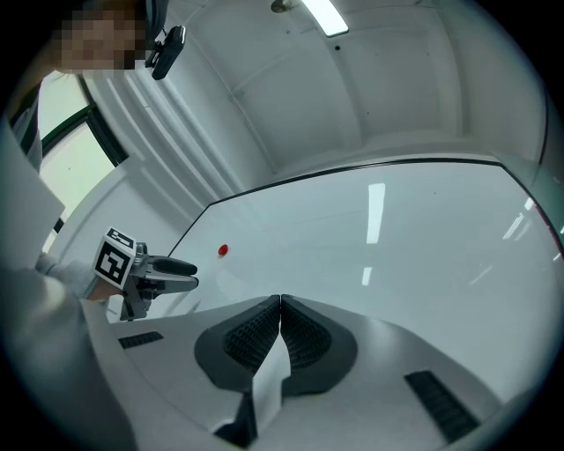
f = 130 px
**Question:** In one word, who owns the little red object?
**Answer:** Unknown

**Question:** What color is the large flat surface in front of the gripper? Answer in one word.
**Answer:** White

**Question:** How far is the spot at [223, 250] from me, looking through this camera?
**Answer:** Around 30.9 centimetres.

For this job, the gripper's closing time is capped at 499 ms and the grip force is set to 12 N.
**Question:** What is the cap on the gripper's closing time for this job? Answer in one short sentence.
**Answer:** The closing time is capped at 499 ms.

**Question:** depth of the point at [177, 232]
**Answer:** Around 101.3 centimetres.

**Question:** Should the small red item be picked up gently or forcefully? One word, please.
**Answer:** Gently

